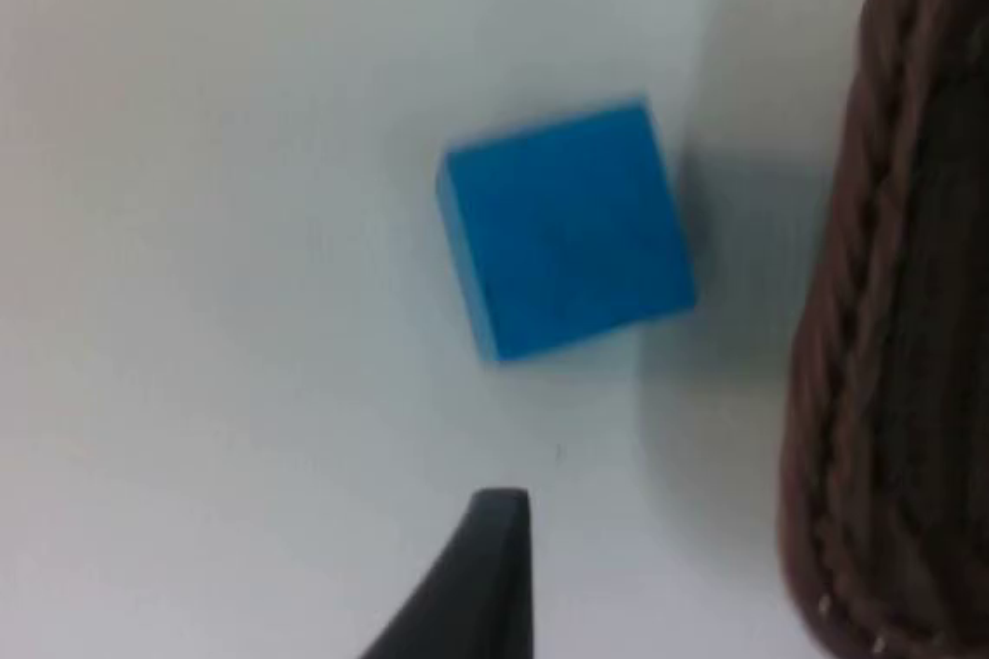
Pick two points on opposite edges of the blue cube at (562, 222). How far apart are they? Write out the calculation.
Real size ≈ 5.0 cm
Endpoints: (536, 125), (593, 336)
Size in pixels = √((593 - 536)² + (336 - 125)²) = 219 px
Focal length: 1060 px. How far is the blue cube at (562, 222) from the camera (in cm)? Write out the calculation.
Depth = focal length × real size / size in pixels = 1060 × 5.0 / 219 = 24.2 cm
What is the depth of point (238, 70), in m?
0.282
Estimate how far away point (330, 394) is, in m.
0.281
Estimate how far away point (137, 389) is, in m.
0.274
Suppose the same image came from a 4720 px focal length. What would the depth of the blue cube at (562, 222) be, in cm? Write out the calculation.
Depth = focal length × real size / size in pixels = 4720 × 5.0 / 219 = 107.8 cm
